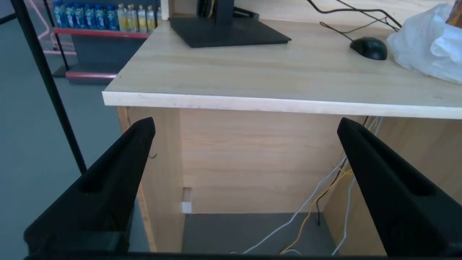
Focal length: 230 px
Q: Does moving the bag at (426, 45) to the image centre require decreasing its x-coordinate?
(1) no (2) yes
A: 2
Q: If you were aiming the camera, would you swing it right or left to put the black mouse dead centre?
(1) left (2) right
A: 2
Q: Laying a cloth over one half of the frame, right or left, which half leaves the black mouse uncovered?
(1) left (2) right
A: 1
